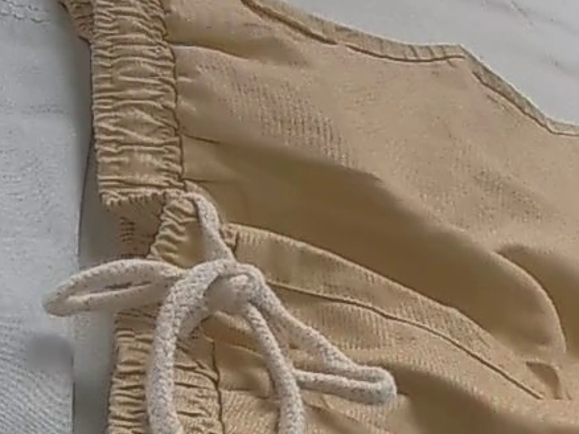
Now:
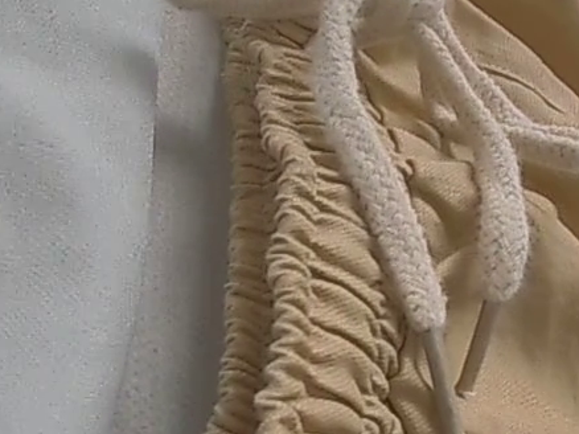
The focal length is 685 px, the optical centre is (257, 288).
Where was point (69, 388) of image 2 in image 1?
out of view
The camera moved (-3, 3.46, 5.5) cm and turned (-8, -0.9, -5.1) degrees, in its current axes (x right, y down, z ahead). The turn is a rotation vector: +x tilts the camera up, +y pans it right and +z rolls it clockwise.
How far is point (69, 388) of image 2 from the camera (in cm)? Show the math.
Match in image 1: out of view, so can't triangulate
Depth by eye: about 9.5 cm
